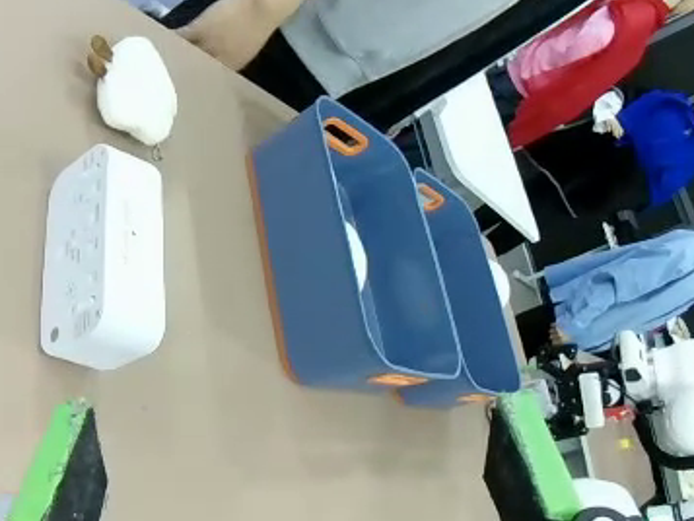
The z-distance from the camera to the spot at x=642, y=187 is 134 in.
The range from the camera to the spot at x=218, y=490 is 19 in.
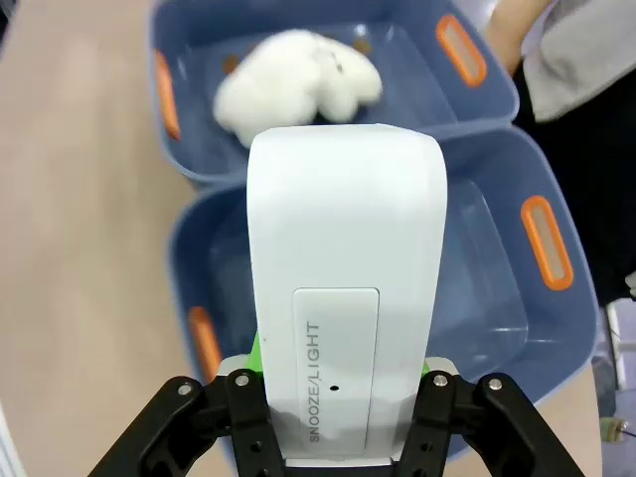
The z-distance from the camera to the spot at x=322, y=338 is 3 in.
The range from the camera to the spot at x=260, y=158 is 3 in.
